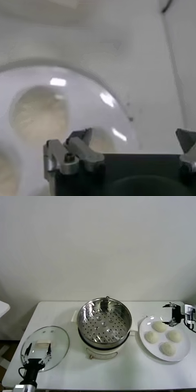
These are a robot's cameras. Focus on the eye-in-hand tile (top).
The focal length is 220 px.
Width-wise, the buns located at (39, 114) comes in at 8.2 cm.
The image puts the buns located at (39, 114) at a depth of 34.2 cm.
